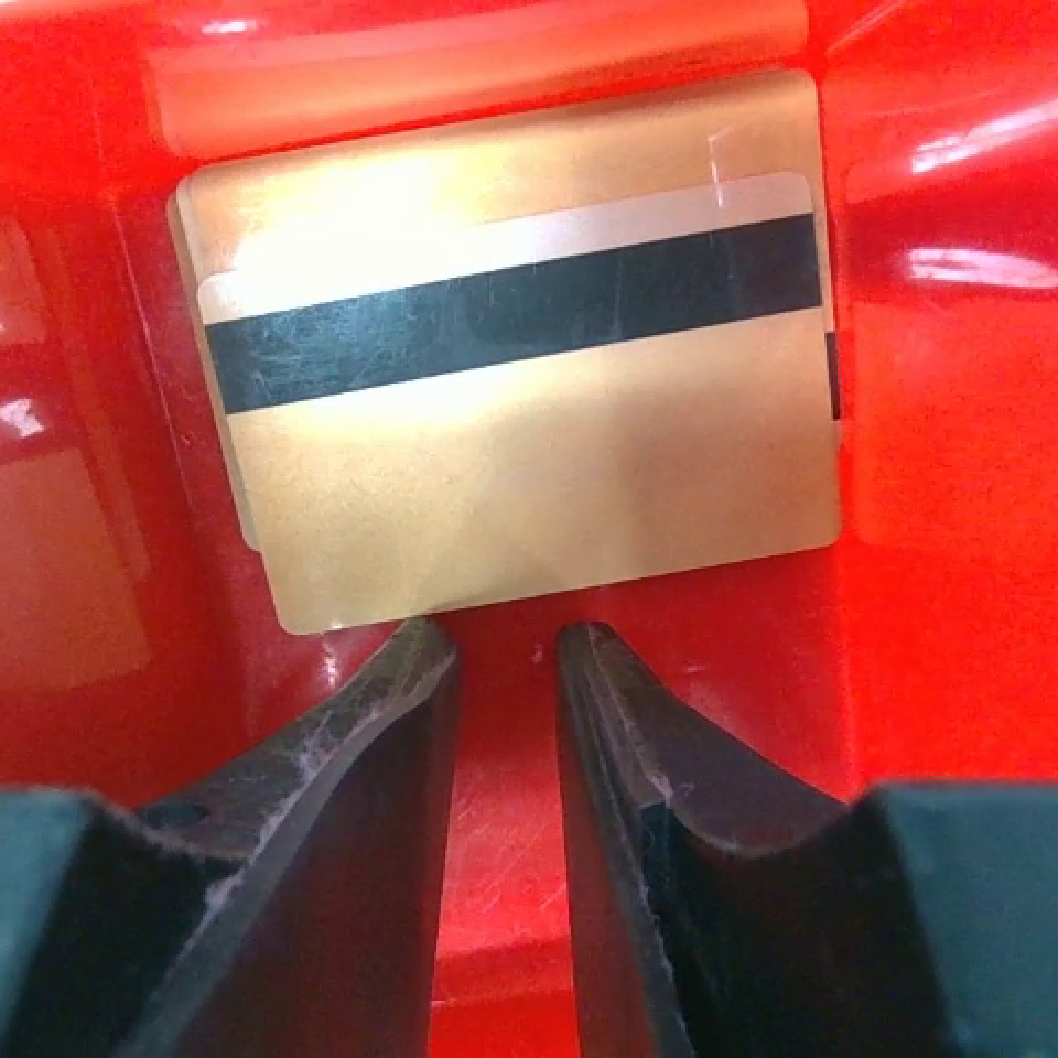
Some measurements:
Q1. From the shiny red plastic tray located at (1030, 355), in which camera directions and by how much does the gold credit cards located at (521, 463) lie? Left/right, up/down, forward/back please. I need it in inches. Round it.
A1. left: 2, down: 0, forward: 1

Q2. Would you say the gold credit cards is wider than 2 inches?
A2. Yes

